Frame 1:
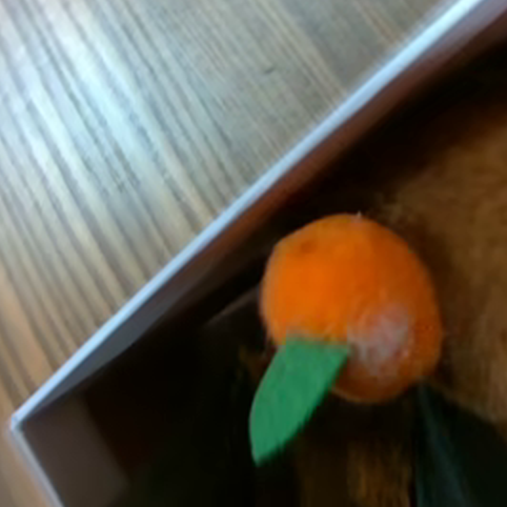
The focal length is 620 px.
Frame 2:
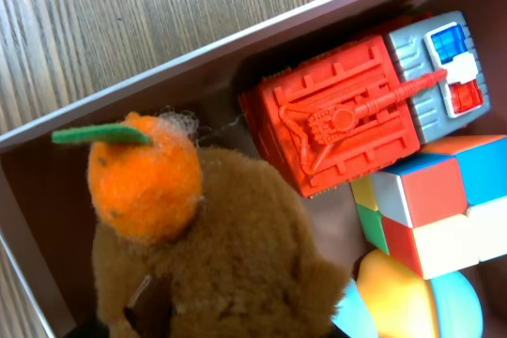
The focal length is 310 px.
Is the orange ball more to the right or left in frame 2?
left
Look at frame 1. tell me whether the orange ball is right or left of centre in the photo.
right
